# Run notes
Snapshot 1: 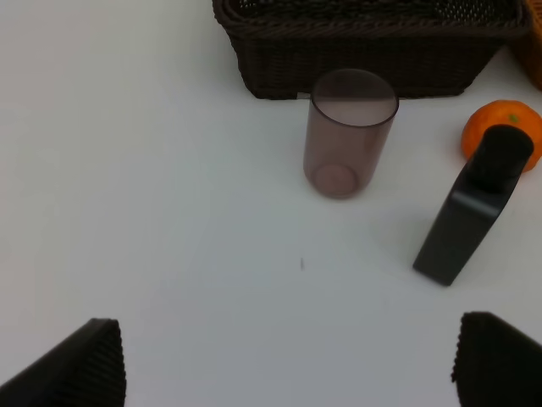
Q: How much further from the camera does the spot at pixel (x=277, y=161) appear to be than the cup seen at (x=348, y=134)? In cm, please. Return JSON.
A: {"value_cm": 9.9}
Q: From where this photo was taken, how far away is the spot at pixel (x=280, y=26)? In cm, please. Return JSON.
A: {"value_cm": 44.2}
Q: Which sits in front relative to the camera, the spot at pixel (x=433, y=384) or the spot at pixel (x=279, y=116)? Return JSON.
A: {"value": "spot at pixel (x=433, y=384)"}
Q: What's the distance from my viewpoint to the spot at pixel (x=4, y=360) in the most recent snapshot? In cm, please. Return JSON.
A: {"value_cm": 35.6}
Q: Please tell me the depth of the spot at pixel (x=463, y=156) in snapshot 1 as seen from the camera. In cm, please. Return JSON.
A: {"value_cm": 50.0}
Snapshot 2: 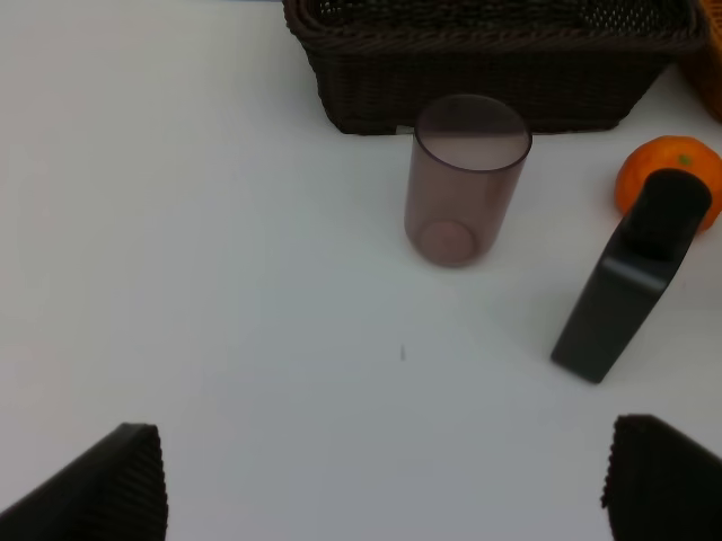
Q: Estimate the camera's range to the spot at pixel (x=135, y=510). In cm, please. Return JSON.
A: {"value_cm": 10.4}
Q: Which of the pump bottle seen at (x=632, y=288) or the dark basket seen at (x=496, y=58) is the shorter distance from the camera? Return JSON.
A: {"value": "pump bottle"}
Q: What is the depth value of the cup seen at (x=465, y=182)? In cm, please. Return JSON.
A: {"value_cm": 38.6}
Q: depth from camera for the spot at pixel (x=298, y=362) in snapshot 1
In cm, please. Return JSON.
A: {"value_cm": 37.0}
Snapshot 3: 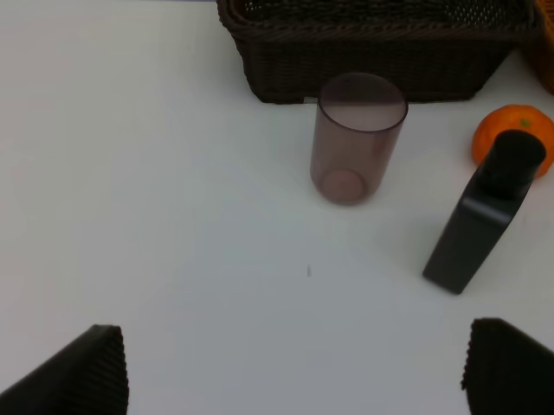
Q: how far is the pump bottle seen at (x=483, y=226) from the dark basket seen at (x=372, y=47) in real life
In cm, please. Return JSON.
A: {"value_cm": 19.8}
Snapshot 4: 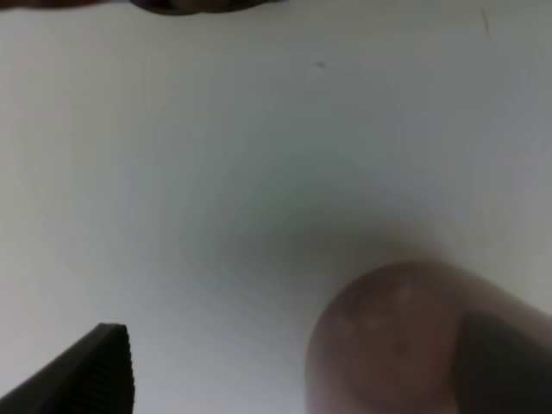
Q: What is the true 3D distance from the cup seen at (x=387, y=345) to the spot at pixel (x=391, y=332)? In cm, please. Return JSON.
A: {"value_cm": 0.4}
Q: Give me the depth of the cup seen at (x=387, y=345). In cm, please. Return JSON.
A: {"value_cm": 15.2}
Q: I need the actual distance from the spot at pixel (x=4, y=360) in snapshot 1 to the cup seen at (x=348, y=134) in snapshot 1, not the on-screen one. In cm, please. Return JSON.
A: {"value_cm": 29.1}
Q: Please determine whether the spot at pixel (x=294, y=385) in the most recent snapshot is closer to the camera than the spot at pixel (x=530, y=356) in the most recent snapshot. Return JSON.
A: {"value": false}
